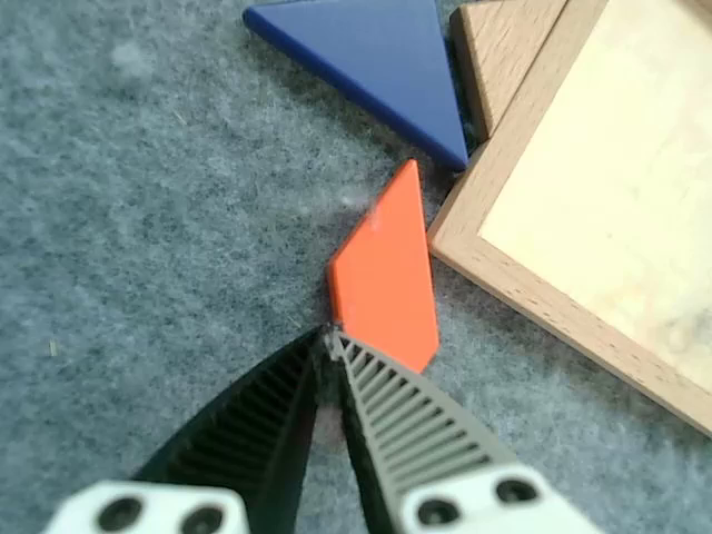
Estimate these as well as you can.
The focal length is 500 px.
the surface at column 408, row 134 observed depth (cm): 12.4
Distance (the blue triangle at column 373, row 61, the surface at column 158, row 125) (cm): 5.2
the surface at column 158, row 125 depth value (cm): 11.6
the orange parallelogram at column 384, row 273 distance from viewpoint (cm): 12.1
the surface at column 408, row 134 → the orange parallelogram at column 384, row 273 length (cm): 3.5
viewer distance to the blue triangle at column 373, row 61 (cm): 11.9
